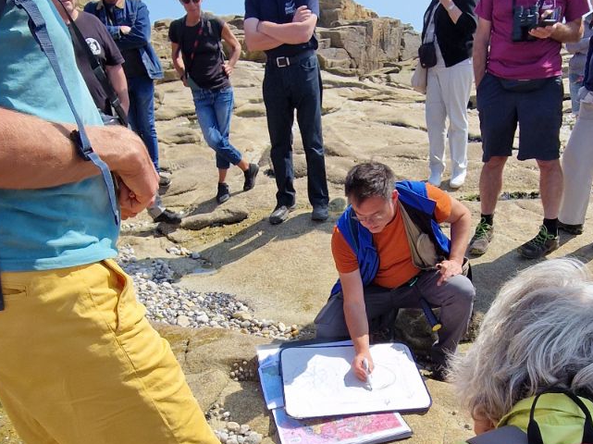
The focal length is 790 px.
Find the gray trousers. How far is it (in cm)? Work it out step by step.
Location: (407, 297)
Edge pixels: (315, 319), (473, 301)
Apparent span = √((473 - 315)² + (319 - 301)²) = 159 px
Real span ≈ 61.8 cm
Depth = focal length × real span / apparent span = 790 × 61.8 / 159 = 307.1 cm
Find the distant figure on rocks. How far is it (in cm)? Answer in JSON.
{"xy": [525, 64], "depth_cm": 357.8}
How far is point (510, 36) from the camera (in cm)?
355.9
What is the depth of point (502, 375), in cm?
143.9
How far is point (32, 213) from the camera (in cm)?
130.1
